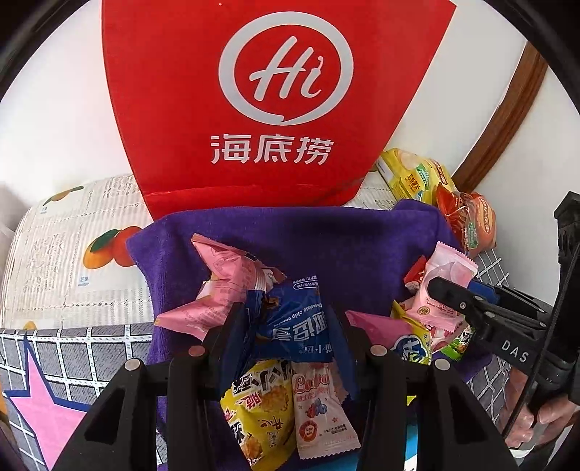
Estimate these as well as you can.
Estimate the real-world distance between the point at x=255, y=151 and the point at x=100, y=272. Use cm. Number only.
18.8
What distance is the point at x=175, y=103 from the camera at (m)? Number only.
0.102
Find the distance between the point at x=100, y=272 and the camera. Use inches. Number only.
6.4
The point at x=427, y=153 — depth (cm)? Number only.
37.9
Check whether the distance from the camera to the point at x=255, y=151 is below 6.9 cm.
No
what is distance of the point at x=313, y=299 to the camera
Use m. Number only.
0.121
